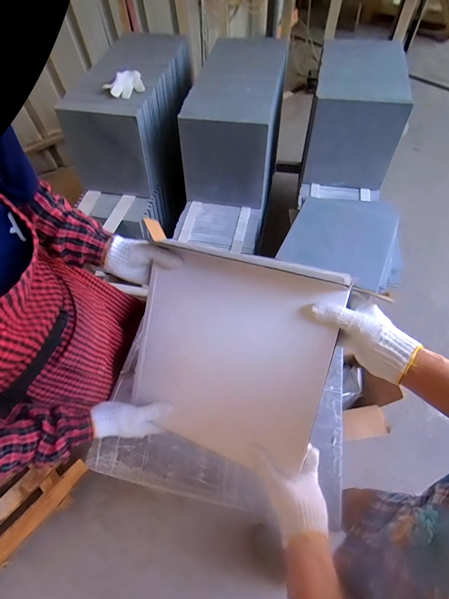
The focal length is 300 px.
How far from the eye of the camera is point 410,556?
20.2 cm

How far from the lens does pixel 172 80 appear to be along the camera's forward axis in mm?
1349

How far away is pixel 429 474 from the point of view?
1093 mm

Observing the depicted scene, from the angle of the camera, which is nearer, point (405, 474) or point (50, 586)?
point (50, 586)

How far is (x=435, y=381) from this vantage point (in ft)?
1.135

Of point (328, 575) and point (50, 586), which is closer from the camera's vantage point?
point (328, 575)

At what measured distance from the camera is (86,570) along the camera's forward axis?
3.231 ft

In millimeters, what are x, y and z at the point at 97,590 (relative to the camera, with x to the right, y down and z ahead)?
(-401, 918, 955)

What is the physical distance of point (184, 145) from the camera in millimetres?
1110

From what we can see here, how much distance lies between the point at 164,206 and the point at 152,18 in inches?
69.99

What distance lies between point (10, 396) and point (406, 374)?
0.583 meters

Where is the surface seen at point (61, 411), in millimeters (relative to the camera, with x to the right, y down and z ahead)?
(-252, 174, 469)

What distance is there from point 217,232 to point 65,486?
3.354ft

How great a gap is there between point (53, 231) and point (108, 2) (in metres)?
2.269

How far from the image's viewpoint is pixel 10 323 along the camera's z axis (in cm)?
35.2

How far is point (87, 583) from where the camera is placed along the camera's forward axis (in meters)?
0.967

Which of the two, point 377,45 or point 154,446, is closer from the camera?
point 154,446

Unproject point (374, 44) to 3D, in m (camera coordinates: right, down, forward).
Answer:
(0.637, -1.084, 1.289)

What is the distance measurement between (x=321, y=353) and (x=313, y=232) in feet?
2.114

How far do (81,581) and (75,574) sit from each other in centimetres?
3.0

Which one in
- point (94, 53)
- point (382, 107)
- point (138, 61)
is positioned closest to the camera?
point (382, 107)

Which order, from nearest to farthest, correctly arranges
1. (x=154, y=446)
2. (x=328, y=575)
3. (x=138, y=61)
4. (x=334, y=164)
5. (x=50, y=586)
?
(x=328, y=575) < (x=154, y=446) < (x=50, y=586) < (x=138, y=61) < (x=334, y=164)

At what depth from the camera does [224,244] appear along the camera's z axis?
44.38 inches
